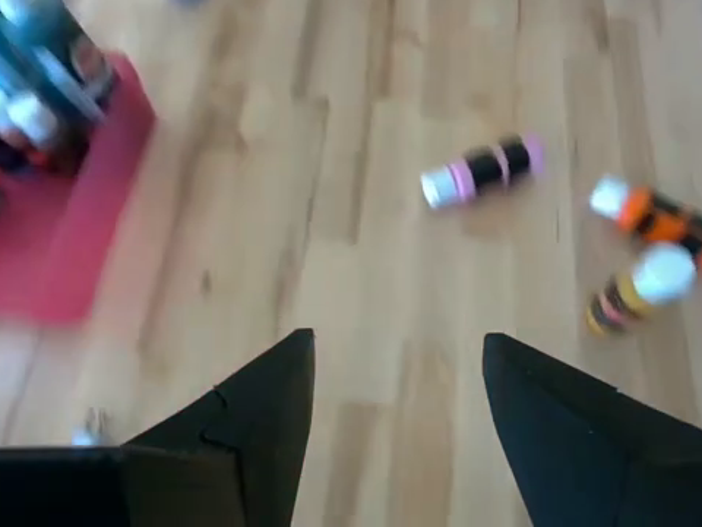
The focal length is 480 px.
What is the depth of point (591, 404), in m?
0.070
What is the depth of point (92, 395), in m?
0.384
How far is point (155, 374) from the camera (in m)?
0.385
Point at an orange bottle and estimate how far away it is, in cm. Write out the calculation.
Pixel: (655, 218)
Edge pixels: (652, 241), (672, 200)
Span in the image = sqrt((672 - 652)^2 + (241 - 200)^2) = 46 px
Physical span: about 3.3 cm
Depth = focal length * physical span / span in the image = 480 * 3.3 / 46 = 34.4 cm
